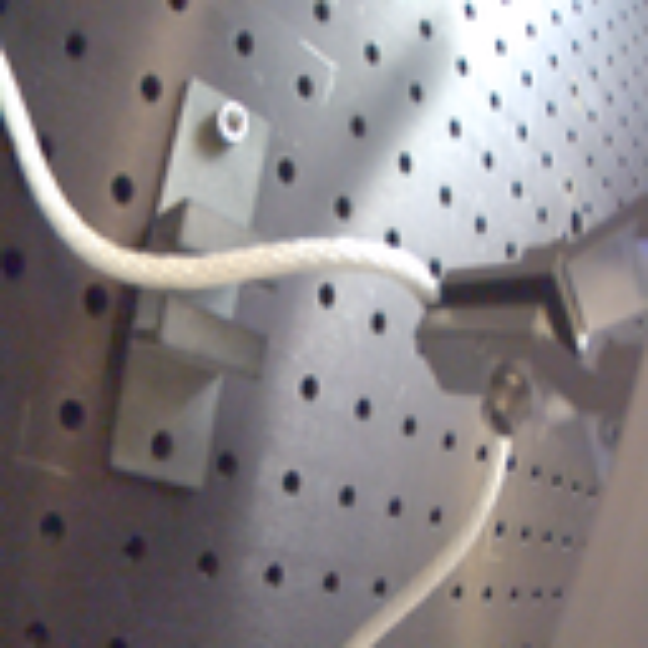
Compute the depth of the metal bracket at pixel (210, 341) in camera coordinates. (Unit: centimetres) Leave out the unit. 12.7
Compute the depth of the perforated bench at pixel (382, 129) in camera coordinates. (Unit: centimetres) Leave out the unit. 19.6
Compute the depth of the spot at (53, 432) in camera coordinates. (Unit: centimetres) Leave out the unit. 12.9
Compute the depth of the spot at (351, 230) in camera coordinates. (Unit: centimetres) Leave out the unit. 18.8
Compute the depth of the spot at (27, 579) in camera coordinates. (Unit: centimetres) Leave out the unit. 12.3
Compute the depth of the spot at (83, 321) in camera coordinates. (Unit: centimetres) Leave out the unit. 13.4
